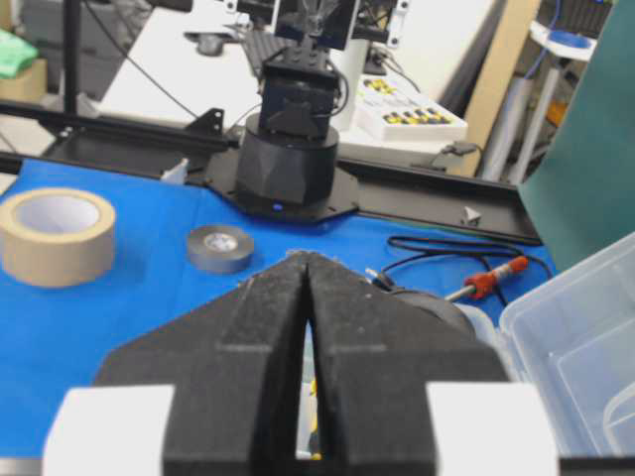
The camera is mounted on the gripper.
viewer distance to the spot at pixel x=434, y=369: 3.3 inches
farther one between the spot at pixel x=17, y=258 and the spot at pixel x=126, y=369: The spot at pixel x=17, y=258
the spot at pixel x=369, y=452 depth estimate: 2.9 inches
